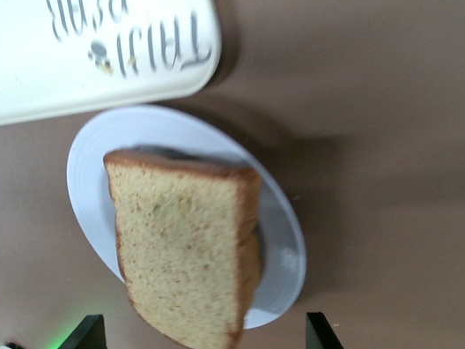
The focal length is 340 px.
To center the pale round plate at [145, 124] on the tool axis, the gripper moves 0.047 meters to the left and 0.099 meters up.
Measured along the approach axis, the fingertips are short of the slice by 0.061 meters.
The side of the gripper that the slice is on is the left.
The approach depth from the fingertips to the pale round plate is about 0.088 meters.
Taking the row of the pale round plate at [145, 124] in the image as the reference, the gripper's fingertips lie below it.
